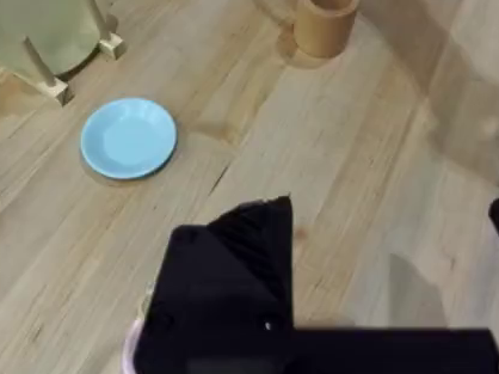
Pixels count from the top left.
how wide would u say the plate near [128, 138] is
0.077 meters
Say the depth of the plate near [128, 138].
0.375 meters
